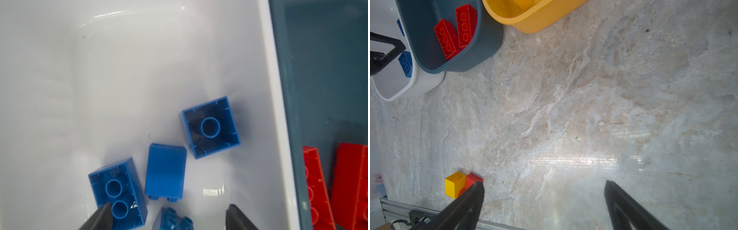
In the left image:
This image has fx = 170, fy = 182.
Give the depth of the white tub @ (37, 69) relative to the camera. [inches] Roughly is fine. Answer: 5 in
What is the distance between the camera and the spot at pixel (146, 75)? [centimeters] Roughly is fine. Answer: 15 cm
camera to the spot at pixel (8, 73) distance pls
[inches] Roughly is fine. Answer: 4 in
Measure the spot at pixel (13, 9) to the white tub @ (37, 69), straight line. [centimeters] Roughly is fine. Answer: 4 cm
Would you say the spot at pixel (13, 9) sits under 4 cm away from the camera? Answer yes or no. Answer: No
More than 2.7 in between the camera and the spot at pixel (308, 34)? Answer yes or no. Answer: Yes
